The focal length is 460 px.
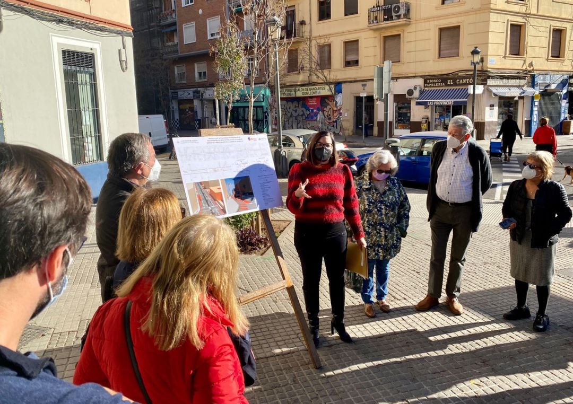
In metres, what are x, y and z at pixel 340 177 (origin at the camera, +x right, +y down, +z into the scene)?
(0.46, -0.21, 3.92)

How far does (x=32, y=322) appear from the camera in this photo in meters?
4.66

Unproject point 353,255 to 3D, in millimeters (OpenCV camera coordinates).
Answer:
(617, 490, 4195)

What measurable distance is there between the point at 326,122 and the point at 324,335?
1164 inches

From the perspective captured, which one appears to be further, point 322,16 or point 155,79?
point 155,79

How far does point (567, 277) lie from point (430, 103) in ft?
72.7

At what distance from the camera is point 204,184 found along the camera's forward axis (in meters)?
3.51

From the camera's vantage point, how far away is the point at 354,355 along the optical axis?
3.85 metres

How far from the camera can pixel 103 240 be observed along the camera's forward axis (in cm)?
289

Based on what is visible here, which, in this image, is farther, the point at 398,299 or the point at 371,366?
the point at 398,299

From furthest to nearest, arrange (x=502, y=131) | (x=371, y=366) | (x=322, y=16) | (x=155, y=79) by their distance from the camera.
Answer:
(x=155, y=79) → (x=322, y=16) → (x=502, y=131) → (x=371, y=366)

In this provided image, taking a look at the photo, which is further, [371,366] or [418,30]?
[418,30]

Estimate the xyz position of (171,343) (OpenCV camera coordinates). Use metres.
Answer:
(-0.43, 0.52, 1.69)

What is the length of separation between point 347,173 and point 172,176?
1169 centimetres

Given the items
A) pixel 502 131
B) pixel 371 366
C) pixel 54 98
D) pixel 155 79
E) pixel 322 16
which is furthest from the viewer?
pixel 155 79

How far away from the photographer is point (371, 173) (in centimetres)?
466

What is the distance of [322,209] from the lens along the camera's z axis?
12.5ft

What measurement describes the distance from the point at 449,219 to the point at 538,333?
130 centimetres

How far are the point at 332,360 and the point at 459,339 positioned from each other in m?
1.23

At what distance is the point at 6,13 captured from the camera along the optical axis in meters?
7.94

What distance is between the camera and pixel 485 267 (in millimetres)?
6043

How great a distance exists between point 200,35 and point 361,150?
74.6 feet

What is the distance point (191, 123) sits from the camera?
139ft
